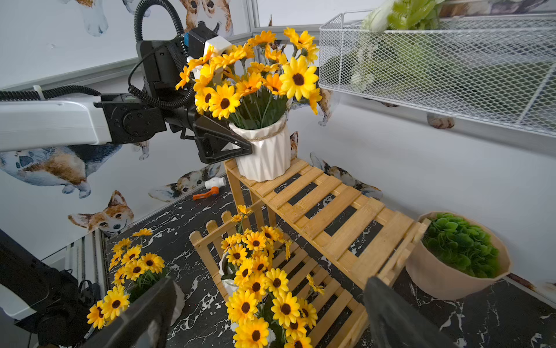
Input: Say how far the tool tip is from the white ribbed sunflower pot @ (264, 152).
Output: 19.4 centimeters.
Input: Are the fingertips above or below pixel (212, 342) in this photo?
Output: Above.
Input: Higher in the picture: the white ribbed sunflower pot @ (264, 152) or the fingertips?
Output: The white ribbed sunflower pot @ (264, 152).
